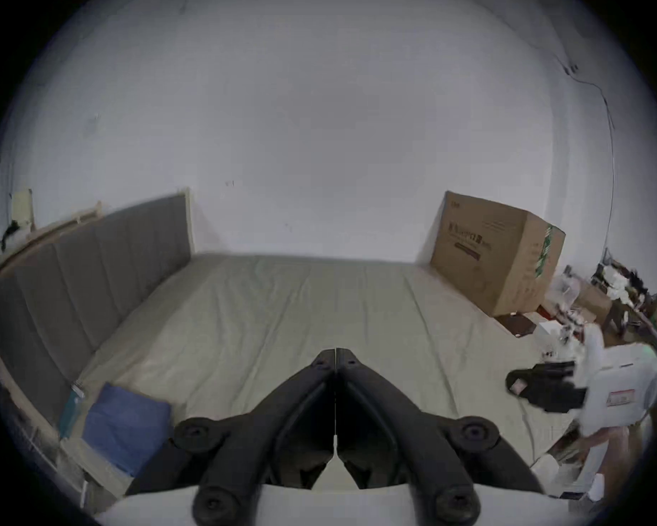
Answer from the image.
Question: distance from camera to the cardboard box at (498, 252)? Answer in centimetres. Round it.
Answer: 69cm.

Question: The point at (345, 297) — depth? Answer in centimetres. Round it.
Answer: The depth is 77cm.

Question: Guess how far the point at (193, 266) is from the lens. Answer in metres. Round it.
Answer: Estimated at 0.87m.

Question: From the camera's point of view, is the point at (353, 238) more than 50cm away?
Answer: yep

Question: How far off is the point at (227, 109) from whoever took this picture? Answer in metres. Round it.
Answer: About 0.78m from the camera.

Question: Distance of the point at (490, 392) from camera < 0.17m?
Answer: nope

